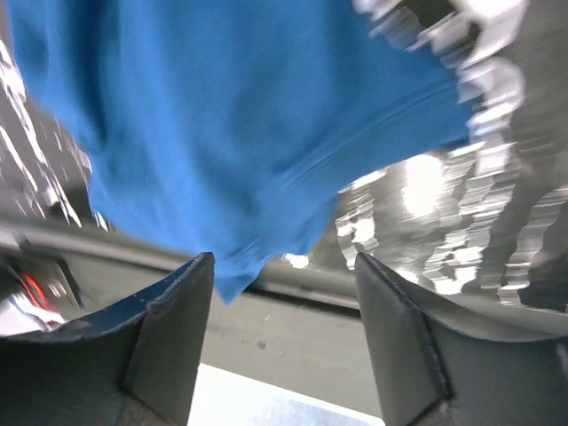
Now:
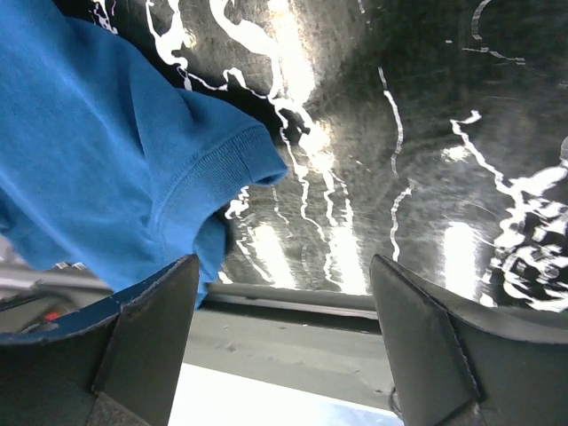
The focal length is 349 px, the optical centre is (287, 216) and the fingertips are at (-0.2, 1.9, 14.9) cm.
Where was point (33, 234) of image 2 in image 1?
[120, 154]
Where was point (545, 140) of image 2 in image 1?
out of view
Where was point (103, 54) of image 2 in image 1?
out of view
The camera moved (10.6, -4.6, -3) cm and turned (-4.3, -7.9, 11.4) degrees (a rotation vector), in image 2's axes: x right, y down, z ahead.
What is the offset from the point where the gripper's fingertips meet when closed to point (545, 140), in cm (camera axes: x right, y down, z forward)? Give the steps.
Match in image 1: out of view, so can't triangulate
Depth by eye ≈ 14.2 cm
Right of the camera ≈ 10.7 cm
Down from the camera ≈ -3.1 cm
From the fingertips = (right, down, depth) − fingertips = (10.7, -3.1, 14.2) − (-0.2, 1.9, 14.9) = (10.9, -5.0, -0.7) cm
If I closed now, would that point be between the fingertips? no
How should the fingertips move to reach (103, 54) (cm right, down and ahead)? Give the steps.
Match in image 1: out of view, so can't triangulate
Depth by eye ≈ 16.7 cm
Right of the camera ≈ -8.9 cm
Down from the camera ≈ -7.9 cm
From the fingertips = (right, down, depth) − fingertips = (-8.9, -7.9, 16.7) − (-0.2, 1.9, 14.9) = (-8.7, -9.8, 1.8) cm
If I closed now, would that point be between the fingertips? no
